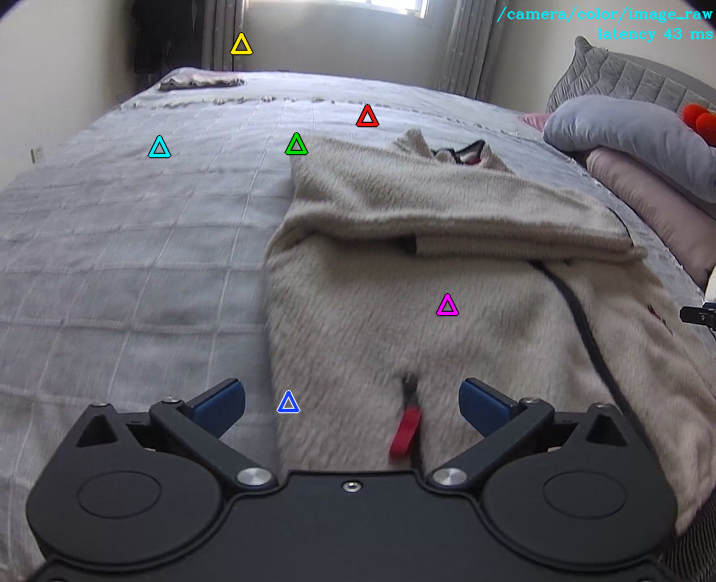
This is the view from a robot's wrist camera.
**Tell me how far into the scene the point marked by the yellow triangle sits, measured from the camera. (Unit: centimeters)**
167.6

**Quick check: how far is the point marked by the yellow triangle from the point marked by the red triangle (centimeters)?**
180.7

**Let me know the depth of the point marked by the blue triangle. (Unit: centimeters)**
16.6

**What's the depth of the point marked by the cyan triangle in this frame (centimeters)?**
46.1

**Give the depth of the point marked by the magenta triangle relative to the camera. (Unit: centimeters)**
24.9

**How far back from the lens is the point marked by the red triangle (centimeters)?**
73.0

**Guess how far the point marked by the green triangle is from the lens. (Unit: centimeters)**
37.5

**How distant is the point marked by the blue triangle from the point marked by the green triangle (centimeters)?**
32.7

